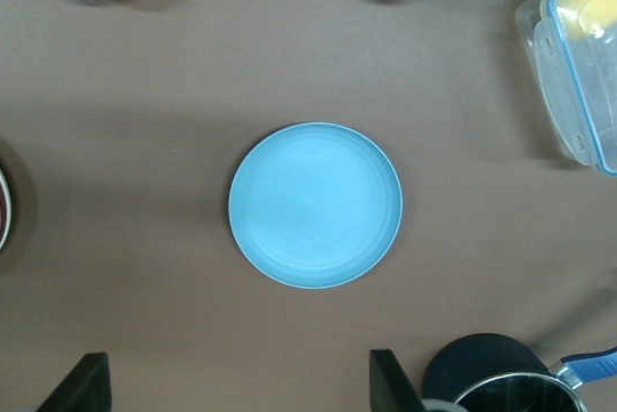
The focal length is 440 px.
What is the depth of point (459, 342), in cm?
57.2
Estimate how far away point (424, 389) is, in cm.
58.6
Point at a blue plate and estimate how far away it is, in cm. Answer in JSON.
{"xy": [315, 206], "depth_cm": 53.0}
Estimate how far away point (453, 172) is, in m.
0.52
